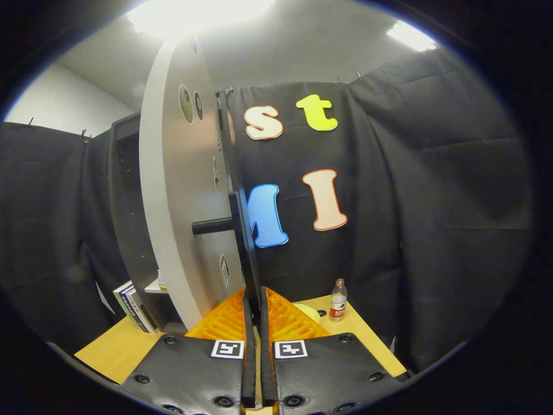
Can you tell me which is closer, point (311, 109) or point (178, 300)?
point (178, 300)

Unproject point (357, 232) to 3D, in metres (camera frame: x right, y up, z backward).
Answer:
(0.362, -0.123, -0.781)

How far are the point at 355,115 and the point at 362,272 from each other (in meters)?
0.87

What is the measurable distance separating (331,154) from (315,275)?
2.048 ft

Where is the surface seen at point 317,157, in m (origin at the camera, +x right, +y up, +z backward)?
(0.183, 0.253, -0.790)

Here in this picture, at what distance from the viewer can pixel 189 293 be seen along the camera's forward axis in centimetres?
8.7

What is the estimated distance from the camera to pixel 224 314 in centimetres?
9.1

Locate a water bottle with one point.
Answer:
[339, 300]

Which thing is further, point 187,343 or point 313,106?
point 313,106

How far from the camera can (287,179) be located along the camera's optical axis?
2.552ft

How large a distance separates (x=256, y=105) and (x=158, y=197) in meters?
0.90

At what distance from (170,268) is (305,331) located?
0.08 metres

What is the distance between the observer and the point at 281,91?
31.46 inches

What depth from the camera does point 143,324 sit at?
0.46 metres

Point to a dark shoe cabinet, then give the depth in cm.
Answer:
[125, 190], 43.6 cm

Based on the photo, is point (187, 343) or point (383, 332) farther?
point (383, 332)

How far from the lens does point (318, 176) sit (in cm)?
78.6

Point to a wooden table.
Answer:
(116, 351)

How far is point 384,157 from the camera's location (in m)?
0.75

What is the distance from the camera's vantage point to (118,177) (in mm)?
407
